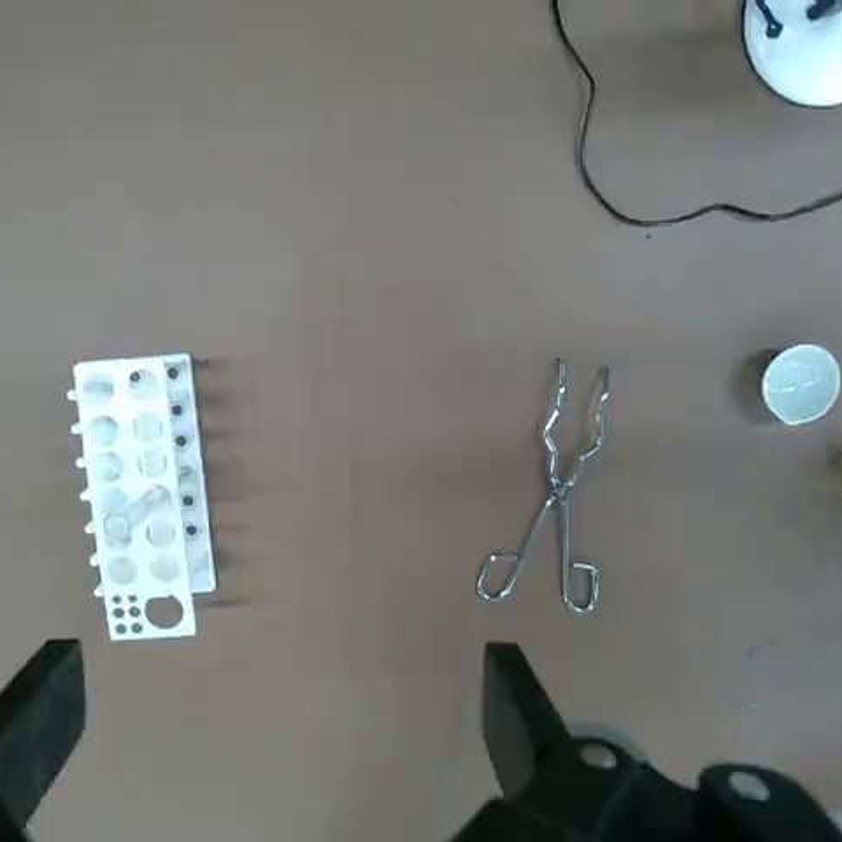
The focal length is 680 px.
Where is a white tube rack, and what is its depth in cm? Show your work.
Pixel: (137, 499)
Endpoints: (129, 358), (160, 637)
Size in pixels = √((160 − 129)² + (637 − 358)²) = 281 px
Physical size ≈ 22.3 cm
Distance from the camera = focal length × physical size / size in pixels = 680 × 22.3 / 281 = 54.0 cm
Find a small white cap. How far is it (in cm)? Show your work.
Pixel: (800, 385)
Endpoints: (762, 385), (841, 385)
Size in pixels = 841 − 762 = 79 px
Physical size ≈ 6.8 cm
Distance from the camera = focal length × physical size / size in pixels = 680 × 6.8 / 79 = 58.5 cm
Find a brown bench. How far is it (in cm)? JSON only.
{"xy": [339, 209], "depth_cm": 58.2}
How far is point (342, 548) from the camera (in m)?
0.63
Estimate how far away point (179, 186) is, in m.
0.58
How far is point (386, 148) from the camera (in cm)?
57.3
